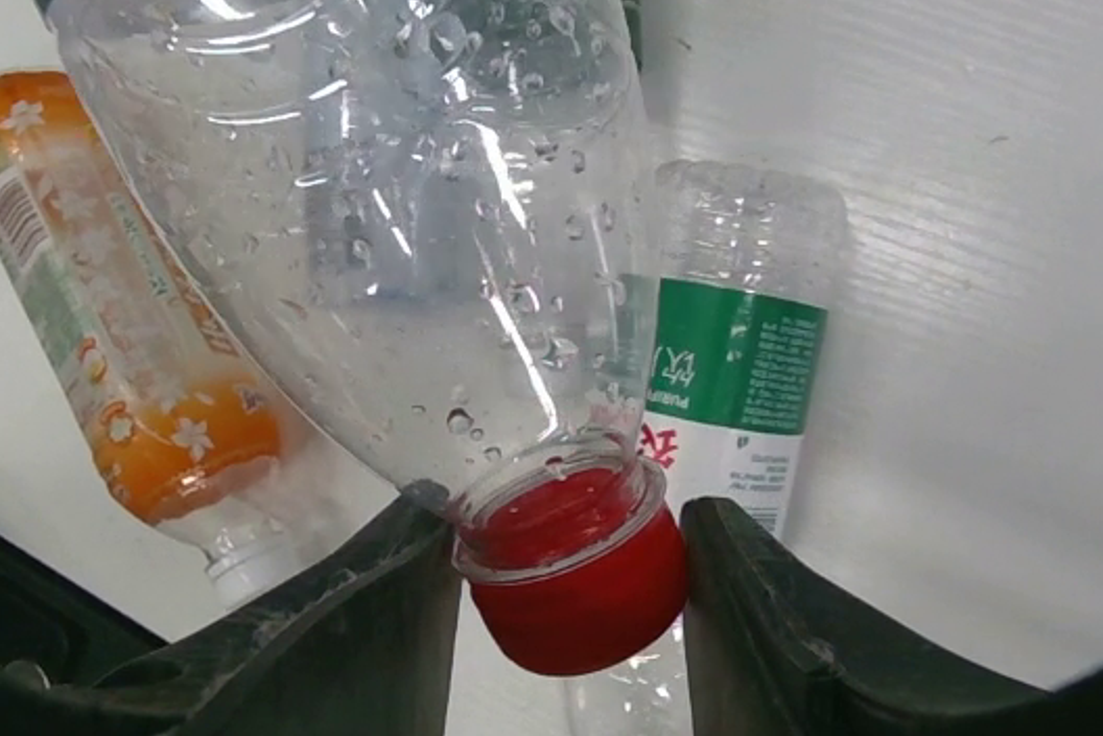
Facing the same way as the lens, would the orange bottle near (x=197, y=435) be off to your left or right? left
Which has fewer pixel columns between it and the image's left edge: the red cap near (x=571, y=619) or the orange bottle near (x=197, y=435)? the orange bottle
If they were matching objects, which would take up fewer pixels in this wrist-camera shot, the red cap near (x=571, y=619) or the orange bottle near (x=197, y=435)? the orange bottle
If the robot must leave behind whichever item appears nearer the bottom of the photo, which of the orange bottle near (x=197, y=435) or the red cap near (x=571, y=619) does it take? the orange bottle
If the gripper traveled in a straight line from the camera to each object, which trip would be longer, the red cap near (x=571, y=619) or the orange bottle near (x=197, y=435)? the orange bottle
